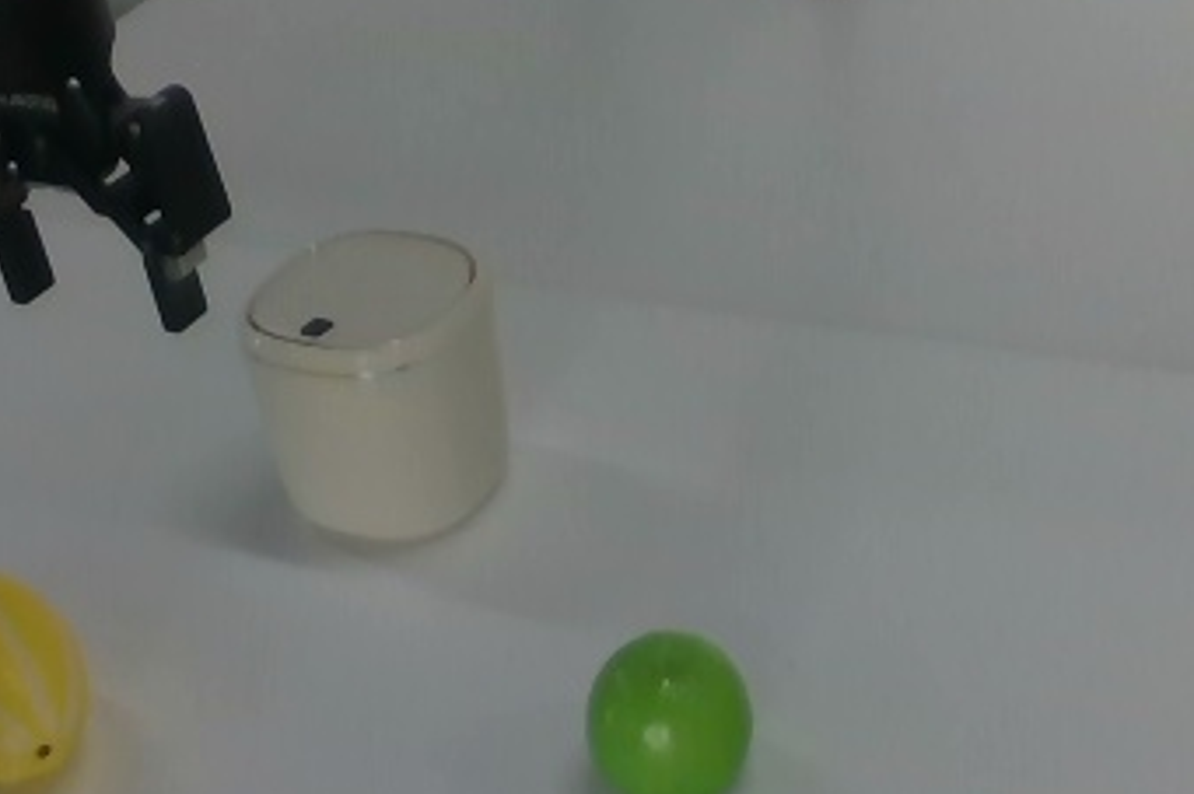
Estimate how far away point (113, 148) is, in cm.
84.7
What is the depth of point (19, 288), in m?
0.912
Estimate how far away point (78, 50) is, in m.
0.813
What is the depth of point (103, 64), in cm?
82.4
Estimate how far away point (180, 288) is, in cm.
85.8
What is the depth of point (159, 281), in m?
0.856
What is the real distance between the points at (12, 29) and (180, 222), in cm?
9.6
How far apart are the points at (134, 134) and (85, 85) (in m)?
0.029
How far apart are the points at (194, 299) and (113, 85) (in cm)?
9.4
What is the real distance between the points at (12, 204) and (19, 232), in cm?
1.2
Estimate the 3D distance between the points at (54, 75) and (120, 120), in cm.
3.1
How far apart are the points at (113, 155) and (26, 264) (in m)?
0.091
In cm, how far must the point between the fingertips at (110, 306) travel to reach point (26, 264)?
4.5
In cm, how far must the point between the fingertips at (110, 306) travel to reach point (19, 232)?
5.2
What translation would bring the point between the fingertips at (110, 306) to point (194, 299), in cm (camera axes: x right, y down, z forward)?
4.1, -0.1, -3.3
